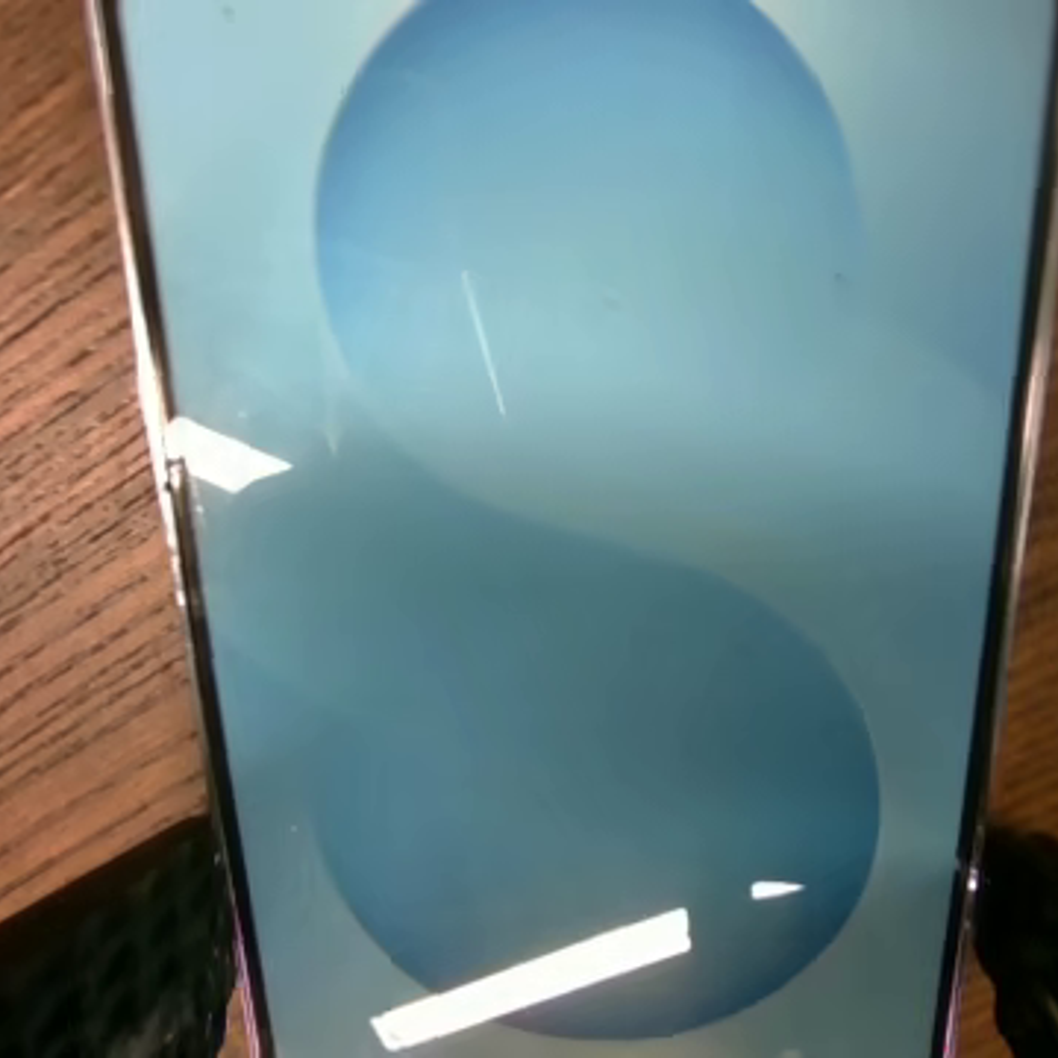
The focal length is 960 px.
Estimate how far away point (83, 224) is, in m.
0.08
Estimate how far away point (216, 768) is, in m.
0.09
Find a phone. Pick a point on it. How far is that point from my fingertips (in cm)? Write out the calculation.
Where the fingertips would meet: pixel (618, 868), depth ≈ 9.5 cm
Phone: pixel (601, 530), depth ≈ 8.3 cm
Ahead = object depth − fingertip depth = 8.3 − 9.5 = -1.2 cm
Right of the fingertips ≈ -0.1 cm
Down from the fingertips ≈ -3.4 cm
Distance = √(ahead² + right² + down²) = √((-1.2)² + (-0.1)² + (-3.4)²) = 3.6 cm
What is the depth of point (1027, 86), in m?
0.07
